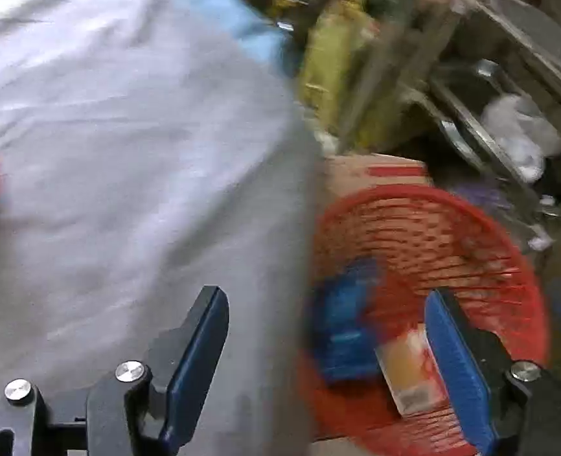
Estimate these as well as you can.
What depth would a depth sensor at the camera report for the basket at <486, 240>? [inches] A rough figure will do. Say it as you would aloud. Write "can't see it" for anything that's not in the picture.
fourteen inches

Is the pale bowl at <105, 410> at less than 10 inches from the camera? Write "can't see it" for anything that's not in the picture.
can't see it

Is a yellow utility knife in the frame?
no

Please give distance of pixel <484, 91> from the grey cloth at <97, 72>. [inches] A rough figure will do. Say it as you would aloud. Write "can't see it" for anything that's not in the picture.
twenty-four inches

